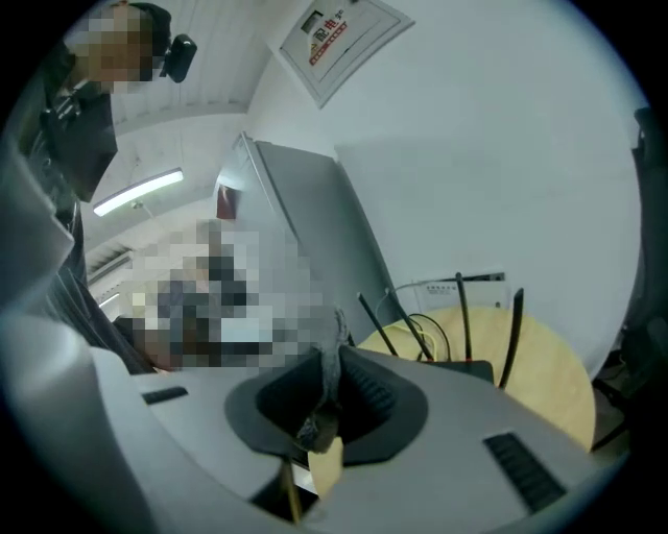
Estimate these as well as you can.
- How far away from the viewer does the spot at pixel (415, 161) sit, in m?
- 0.400 m
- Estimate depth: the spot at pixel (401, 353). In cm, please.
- 39.4 cm
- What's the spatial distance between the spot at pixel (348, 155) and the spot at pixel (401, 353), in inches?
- 27.7 in
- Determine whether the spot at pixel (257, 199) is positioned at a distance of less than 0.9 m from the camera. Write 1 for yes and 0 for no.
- 1
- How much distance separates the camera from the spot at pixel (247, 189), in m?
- 0.461 m
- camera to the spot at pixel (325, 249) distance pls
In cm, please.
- 58.6 cm
